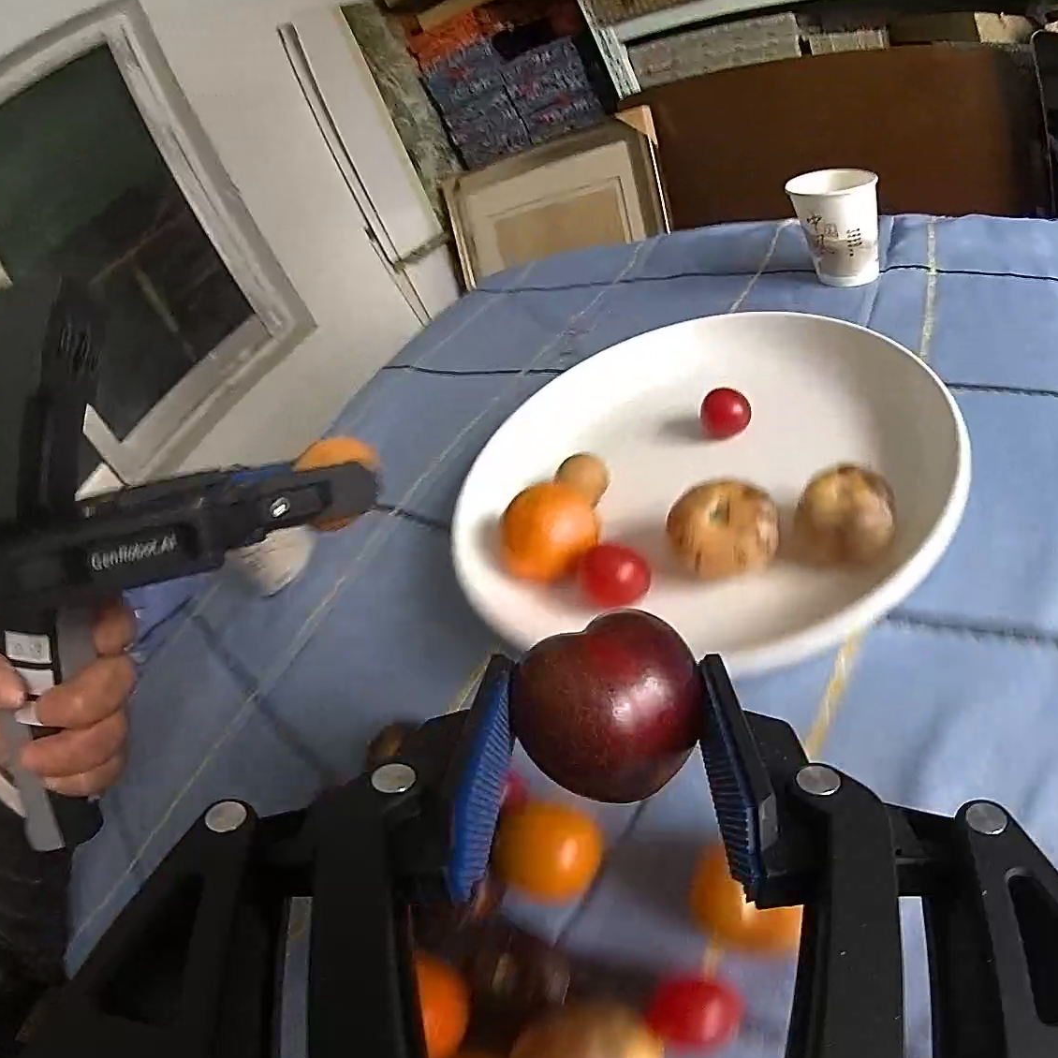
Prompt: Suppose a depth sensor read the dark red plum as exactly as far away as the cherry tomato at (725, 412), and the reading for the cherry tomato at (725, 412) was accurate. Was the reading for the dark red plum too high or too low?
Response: too high

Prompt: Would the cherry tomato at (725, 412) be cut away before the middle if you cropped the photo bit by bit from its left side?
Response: no

